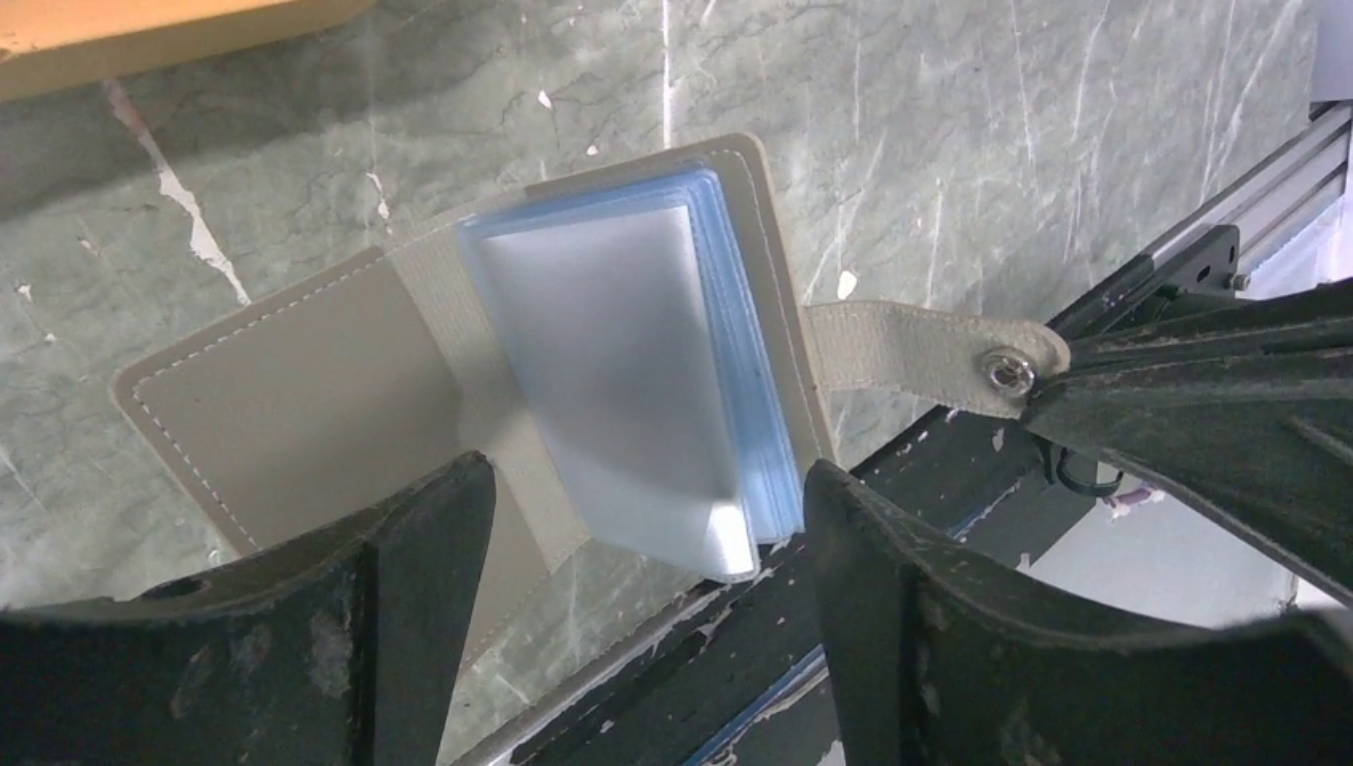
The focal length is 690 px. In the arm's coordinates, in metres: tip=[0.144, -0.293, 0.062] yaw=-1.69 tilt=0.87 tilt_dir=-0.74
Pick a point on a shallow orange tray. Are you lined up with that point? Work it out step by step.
Shallow orange tray: at (72, 40)
Going straight down, the gripper lands at: (571, 428)
Offset right in the picture ≈ -0.088 m
Offset up in the picture ≈ 0.075 m
Picture right, in the arm's axes = (cos(yaw), sin(yaw)) = (cos(-1.69), sin(-1.69)) = (-0.119, -0.993)
Picture up, in the arm's axes = (-sin(yaw), cos(yaw)) = (0.993, -0.119)
Move = offset right × picture right + offset up × picture up = -0.088 × (-0.119, -0.993) + 0.075 × (0.993, -0.119) = (0.085, 0.078) m
Target = tip + move = (0.144, -0.293) + (0.085, 0.078) = (0.229, -0.215) m
Distance to move = √(0.085² + 0.078²) = 0.115 m
Lined up (within 0.02 m)? 0.115 ≥ 0.02, so no
